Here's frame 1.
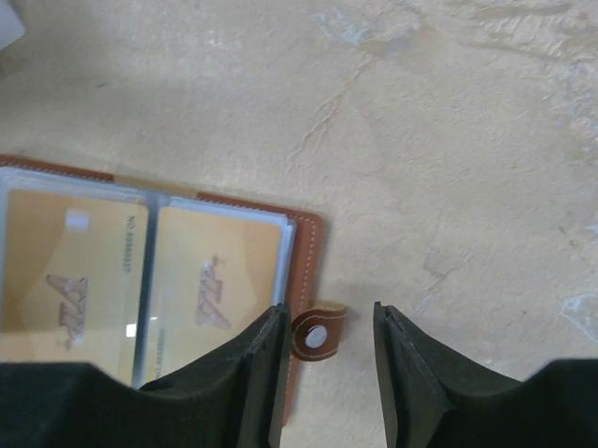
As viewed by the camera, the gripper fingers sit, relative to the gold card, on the right.
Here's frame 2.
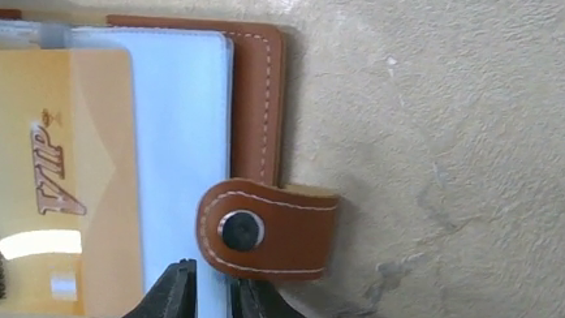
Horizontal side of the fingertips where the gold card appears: left
